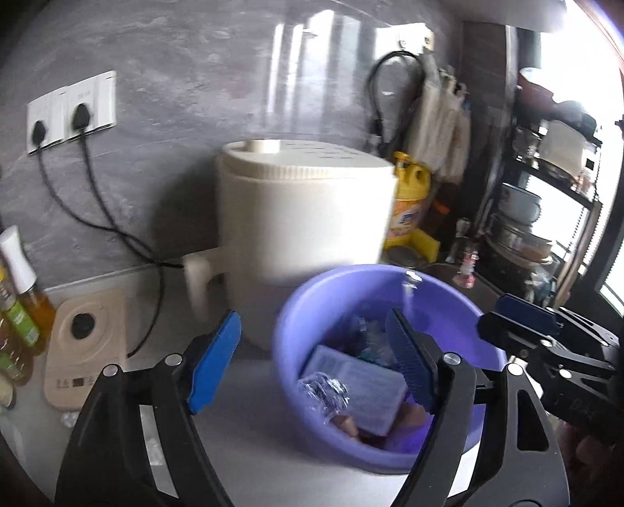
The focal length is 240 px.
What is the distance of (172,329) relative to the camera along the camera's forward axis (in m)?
0.317

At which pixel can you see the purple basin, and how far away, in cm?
(296, 312), 17.8 cm

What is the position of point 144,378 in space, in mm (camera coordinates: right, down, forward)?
(-62, 47, 64)

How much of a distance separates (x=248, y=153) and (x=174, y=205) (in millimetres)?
203

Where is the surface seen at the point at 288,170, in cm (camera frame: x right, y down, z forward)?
(-1.8, -6.5, 18.7)

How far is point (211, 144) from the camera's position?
33.0cm

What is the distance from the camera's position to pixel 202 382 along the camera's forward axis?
6.9cm

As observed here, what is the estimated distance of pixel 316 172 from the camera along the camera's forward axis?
7.66 inches

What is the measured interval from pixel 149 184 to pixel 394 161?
19.51 inches

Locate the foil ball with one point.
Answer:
[323, 392]

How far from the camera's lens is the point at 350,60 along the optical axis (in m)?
0.355

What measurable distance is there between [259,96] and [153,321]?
1.318ft

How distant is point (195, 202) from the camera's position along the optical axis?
0.364 meters

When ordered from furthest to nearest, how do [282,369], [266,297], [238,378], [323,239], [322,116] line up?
[322,116] > [238,378] > [266,297] > [323,239] > [282,369]

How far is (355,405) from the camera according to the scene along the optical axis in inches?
7.33

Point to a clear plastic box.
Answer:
(362, 390)

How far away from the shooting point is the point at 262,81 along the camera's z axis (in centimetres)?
31.2

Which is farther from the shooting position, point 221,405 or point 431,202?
point 431,202

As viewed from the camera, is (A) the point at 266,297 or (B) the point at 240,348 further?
(B) the point at 240,348

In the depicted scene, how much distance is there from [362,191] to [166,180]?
298 millimetres
